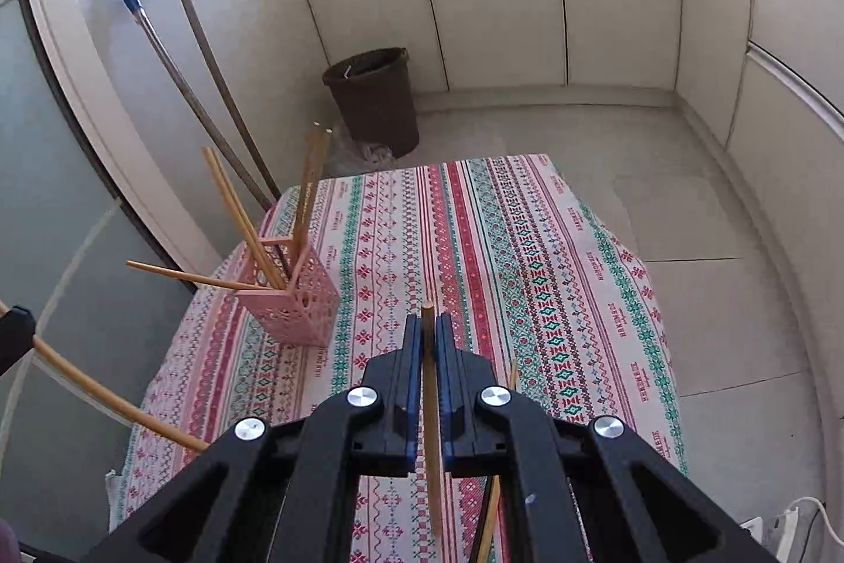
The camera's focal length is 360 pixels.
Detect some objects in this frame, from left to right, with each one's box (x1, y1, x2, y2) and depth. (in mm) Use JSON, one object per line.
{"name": "pink plastic basket", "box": [236, 238, 339, 347], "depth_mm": 331}
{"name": "brown trash bin", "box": [322, 47, 419, 158], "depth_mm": 908}
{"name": "clear plastic bag", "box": [324, 119, 396, 177], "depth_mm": 1050}

